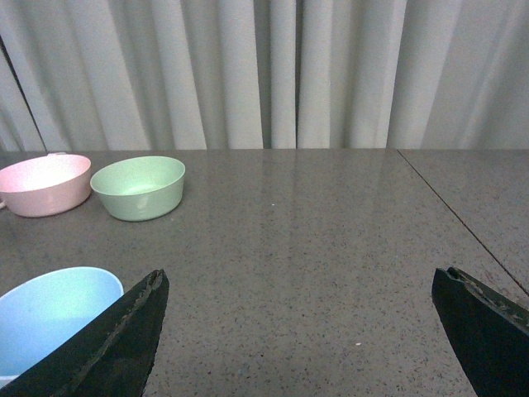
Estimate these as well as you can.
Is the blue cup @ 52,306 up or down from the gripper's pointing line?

down

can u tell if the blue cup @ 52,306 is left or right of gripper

left

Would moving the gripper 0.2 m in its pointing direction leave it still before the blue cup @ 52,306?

no

